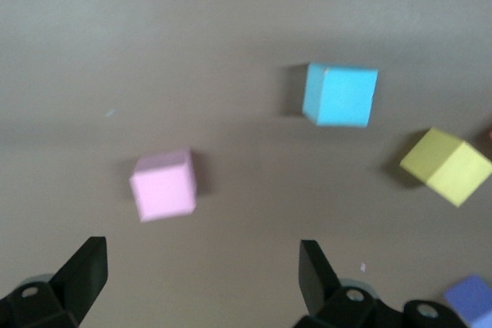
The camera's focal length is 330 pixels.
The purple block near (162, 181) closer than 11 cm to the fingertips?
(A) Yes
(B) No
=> B
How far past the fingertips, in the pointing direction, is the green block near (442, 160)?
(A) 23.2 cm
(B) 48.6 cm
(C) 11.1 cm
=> A
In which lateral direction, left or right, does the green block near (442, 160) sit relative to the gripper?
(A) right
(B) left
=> A
